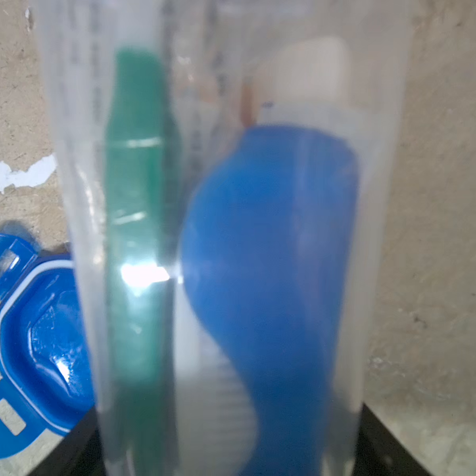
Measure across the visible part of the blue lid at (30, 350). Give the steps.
Actual size ~ 9.4 cm
Edges: (30, 245), (30, 443)
Apparent size = 443 - 245 = 198 px
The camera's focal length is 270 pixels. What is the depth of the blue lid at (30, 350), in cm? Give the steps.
Depth = focal length * actual size / apparent size = 270 * 9.4 / 198 = 12.8 cm
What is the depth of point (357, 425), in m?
0.07
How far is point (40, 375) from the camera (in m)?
0.14
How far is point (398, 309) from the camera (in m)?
0.11
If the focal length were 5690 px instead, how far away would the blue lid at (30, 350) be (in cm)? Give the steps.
Depth = focal length * actual size / apparent size = 5690 * 9.4 / 198 = 270.1 cm
